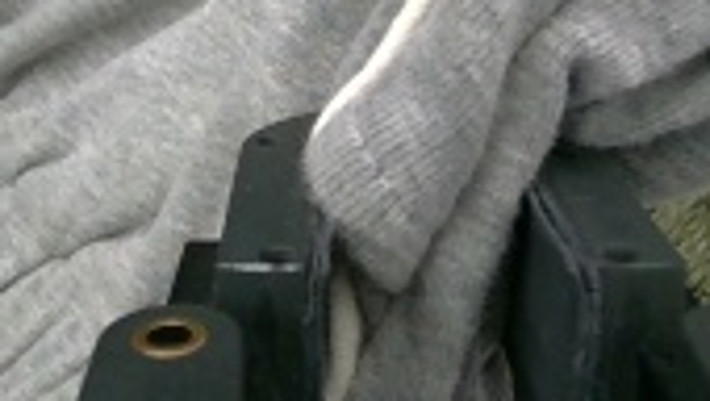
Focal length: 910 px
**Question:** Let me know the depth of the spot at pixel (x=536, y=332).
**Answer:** About 86 mm

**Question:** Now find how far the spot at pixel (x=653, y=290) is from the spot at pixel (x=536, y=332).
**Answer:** About 14 mm

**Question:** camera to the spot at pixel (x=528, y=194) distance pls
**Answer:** About 88 mm

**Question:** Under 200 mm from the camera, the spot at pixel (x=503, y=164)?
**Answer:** Yes

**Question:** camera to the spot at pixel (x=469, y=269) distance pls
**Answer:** About 88 mm

